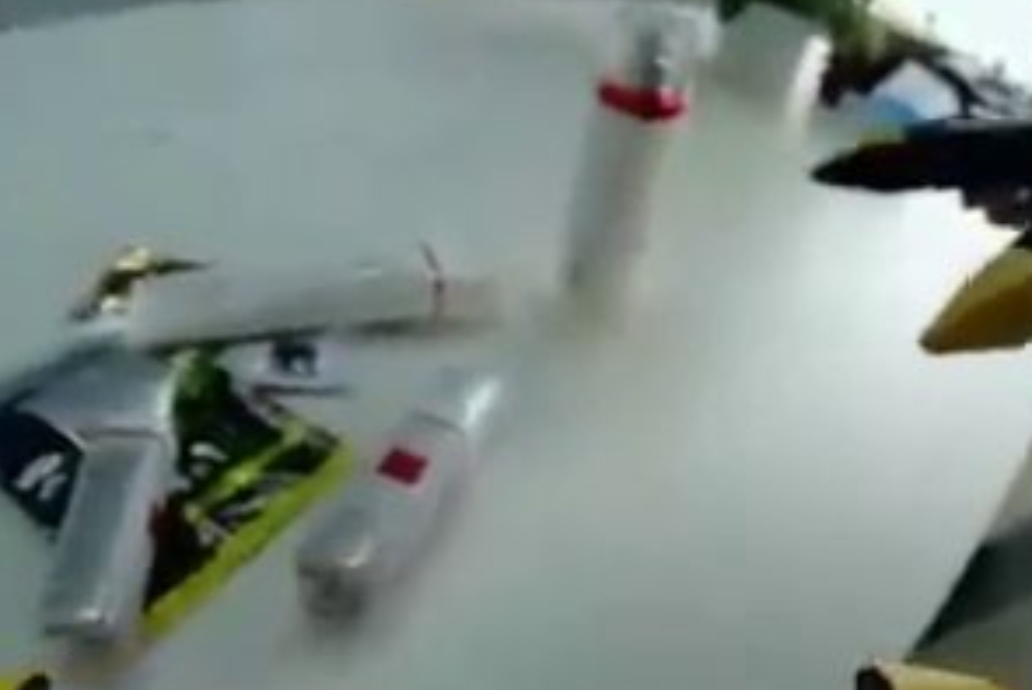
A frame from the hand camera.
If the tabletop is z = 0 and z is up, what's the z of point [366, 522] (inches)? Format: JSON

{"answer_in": 1.1}

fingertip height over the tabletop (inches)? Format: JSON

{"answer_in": 4.0}

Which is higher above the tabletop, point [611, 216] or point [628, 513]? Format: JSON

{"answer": "point [611, 216]"}

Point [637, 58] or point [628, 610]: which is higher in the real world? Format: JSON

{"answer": "point [637, 58]"}

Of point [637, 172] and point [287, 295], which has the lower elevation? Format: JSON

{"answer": "point [287, 295]"}

